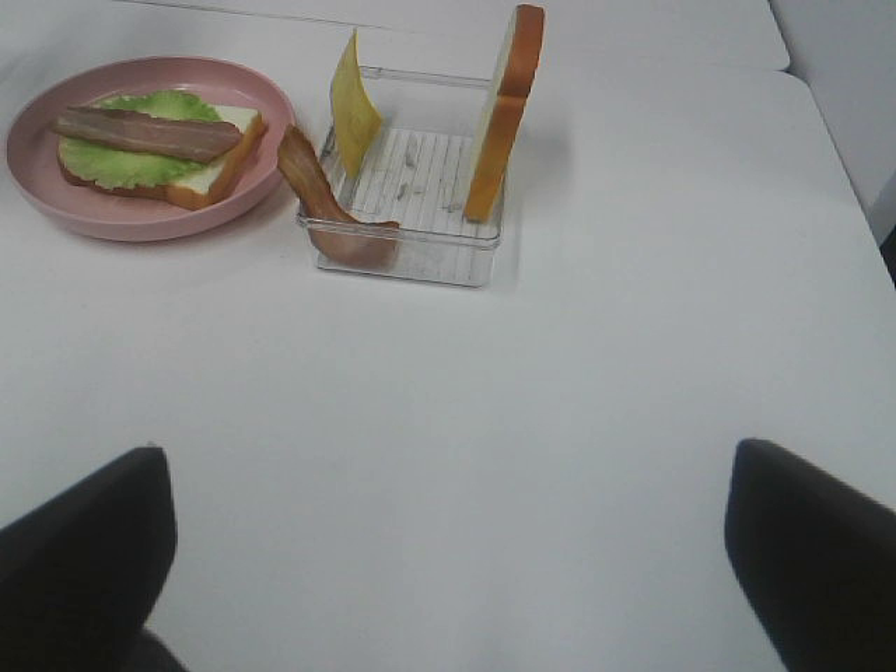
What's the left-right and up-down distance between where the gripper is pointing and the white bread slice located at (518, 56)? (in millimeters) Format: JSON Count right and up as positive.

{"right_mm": 49, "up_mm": 64}

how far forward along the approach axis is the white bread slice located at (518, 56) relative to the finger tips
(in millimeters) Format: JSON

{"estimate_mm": 343}

